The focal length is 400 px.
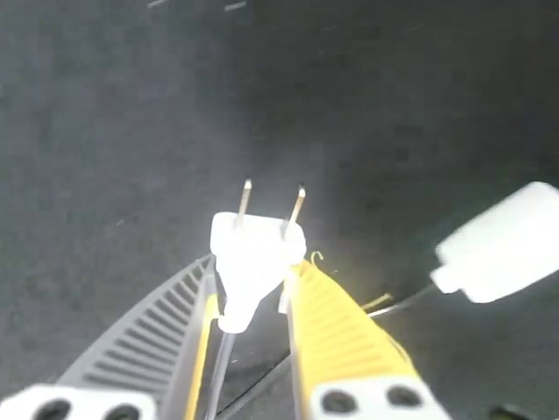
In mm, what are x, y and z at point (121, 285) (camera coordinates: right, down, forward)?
(-71, 34, 182)

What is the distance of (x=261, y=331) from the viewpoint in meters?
0.199

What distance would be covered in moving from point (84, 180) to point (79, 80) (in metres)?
0.039

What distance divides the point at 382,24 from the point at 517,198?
0.296 ft

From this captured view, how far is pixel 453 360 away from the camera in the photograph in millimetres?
213

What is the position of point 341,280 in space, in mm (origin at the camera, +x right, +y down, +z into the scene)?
(29, 32, 187)

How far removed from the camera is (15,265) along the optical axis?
0.573ft

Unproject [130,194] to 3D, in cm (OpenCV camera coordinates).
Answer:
(-6.0, -0.6, 16.3)

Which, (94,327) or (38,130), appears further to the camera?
(94,327)

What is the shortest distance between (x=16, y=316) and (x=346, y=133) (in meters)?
0.170

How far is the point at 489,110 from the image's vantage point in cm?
15.3

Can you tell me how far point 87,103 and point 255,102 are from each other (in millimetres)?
61

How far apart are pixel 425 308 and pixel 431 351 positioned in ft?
0.094

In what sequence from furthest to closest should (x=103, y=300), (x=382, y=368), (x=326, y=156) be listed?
(x=103, y=300), (x=326, y=156), (x=382, y=368)

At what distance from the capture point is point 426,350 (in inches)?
8.23

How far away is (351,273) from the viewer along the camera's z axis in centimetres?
18.5

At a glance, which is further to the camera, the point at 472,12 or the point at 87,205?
the point at 87,205

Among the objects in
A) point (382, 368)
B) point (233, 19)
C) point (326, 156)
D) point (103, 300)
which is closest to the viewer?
point (382, 368)

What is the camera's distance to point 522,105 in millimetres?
153

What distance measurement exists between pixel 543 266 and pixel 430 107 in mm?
79

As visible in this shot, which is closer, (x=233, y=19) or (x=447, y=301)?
(x=233, y=19)

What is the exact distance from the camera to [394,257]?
7.16 inches

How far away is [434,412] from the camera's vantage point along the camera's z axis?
0.238 feet
